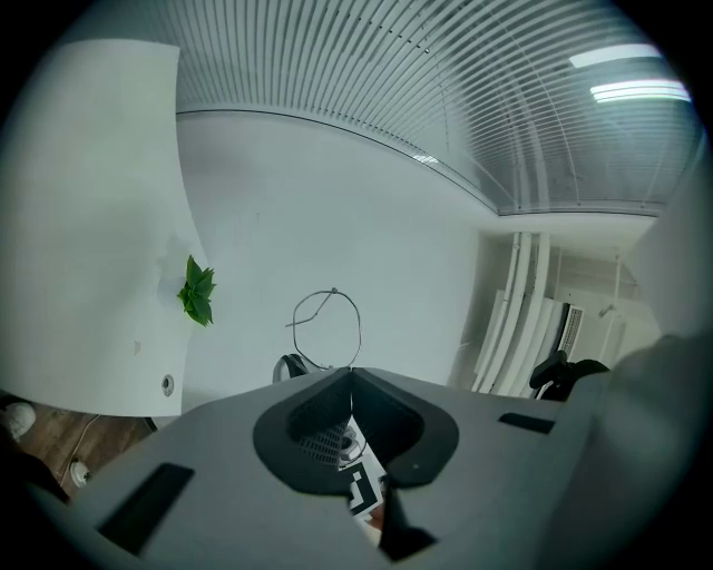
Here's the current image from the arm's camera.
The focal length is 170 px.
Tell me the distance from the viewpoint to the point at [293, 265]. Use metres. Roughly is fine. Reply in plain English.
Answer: Along the camera's viewing axis, the point at [293, 265] is 0.67 metres out.
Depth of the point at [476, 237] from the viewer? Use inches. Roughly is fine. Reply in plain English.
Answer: The point at [476, 237] lies at roughly 43 inches from the camera.
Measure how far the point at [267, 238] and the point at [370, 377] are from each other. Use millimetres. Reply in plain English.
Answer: A string stretched from the point at [267, 238] to the point at [370, 377] would measure 687 millimetres.
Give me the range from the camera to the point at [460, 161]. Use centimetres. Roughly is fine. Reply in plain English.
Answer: The camera is separated from the point at [460, 161] by 52 centimetres.
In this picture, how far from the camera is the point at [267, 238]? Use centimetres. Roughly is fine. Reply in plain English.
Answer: From where the picture was taken, the point at [267, 238] is about 62 centimetres away.
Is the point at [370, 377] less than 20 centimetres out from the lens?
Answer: Yes.
